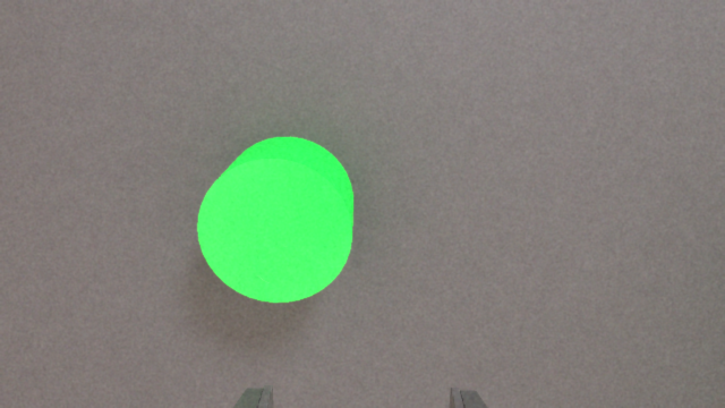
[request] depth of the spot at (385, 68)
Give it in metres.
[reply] 0.169 m
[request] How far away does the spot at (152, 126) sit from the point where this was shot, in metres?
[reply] 0.174 m
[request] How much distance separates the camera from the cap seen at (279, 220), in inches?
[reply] 6.0 in
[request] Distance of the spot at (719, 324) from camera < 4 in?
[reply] no
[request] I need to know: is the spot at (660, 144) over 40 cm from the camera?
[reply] no
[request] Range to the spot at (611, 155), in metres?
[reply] 0.178 m
